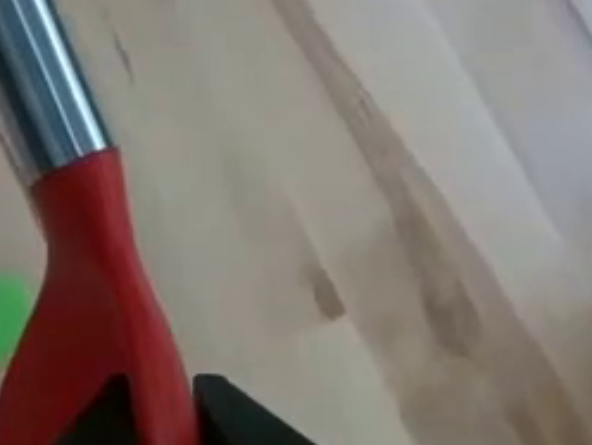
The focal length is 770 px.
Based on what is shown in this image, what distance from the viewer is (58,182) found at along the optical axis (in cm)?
9.9

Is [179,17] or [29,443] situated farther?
[179,17]

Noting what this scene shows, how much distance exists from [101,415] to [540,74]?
0.287 m

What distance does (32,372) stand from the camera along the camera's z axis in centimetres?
10.7

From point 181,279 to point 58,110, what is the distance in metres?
0.179

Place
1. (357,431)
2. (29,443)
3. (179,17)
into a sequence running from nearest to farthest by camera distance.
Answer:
(29,443), (357,431), (179,17)

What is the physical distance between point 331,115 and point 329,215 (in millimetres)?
39

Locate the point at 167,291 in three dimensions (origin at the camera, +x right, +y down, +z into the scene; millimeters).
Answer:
(-46, 24, 274)

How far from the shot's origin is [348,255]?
0.296 m

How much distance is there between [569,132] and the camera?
33.4 cm

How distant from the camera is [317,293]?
0.288 m

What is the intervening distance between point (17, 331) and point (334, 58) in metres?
0.159

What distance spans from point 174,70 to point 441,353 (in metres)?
0.143

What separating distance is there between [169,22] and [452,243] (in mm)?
135

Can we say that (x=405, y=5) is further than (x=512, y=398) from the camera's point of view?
Yes

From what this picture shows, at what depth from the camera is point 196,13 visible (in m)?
0.305

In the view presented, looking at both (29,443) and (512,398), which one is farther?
(512,398)

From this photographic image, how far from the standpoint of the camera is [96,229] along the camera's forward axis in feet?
0.317

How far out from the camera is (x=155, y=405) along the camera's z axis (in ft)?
0.273

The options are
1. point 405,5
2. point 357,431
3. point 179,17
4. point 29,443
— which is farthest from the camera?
point 405,5

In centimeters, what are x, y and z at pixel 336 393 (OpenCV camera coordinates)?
(1.3, 6.1, 28.1)

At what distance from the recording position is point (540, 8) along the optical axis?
13.62 inches

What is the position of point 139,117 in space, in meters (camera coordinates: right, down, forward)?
(-0.059, -0.039, 0.288)
